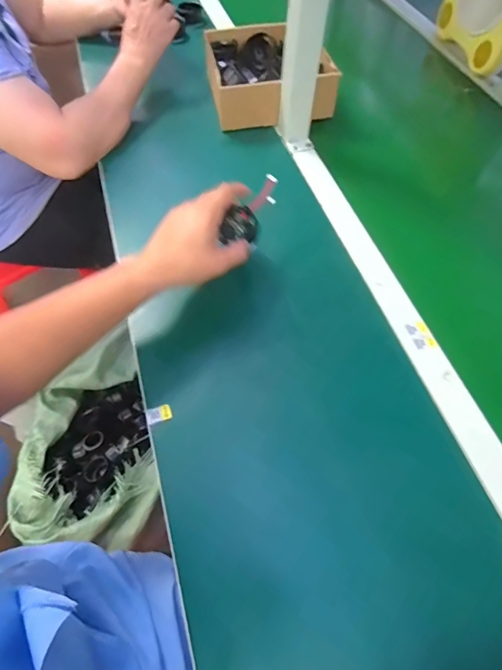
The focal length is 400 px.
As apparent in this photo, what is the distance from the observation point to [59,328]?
0.364 meters

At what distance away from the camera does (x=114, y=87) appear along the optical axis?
0.617 m

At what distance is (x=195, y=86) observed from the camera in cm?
74.3

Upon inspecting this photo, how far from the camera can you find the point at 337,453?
1.399 ft

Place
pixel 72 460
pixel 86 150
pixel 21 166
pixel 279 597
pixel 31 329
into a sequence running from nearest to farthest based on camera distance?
pixel 31 329
pixel 279 597
pixel 86 150
pixel 21 166
pixel 72 460

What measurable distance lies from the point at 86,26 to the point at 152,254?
0.736 meters

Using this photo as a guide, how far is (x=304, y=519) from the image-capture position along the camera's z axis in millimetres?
410

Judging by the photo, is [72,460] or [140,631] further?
[72,460]

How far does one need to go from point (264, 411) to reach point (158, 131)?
507 millimetres

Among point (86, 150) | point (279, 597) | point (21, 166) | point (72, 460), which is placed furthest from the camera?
point (72, 460)

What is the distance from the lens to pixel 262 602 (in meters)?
0.382

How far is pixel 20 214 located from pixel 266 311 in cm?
59.9

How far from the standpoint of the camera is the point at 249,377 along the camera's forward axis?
1.488 feet

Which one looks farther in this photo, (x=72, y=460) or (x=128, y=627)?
(x=72, y=460)

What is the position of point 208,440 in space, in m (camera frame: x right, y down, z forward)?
(-0.047, 0.116, 0.437)

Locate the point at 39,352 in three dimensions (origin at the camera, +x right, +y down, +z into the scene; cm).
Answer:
(-19.2, 1.6, 36.1)

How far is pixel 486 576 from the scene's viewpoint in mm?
355

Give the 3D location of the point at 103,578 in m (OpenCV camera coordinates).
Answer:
(-0.160, 0.263, 0.429)

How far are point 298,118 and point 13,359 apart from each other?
1.760 feet

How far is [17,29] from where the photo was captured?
0.694 m

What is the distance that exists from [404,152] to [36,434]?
0.888 metres

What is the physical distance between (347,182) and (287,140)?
0.421ft
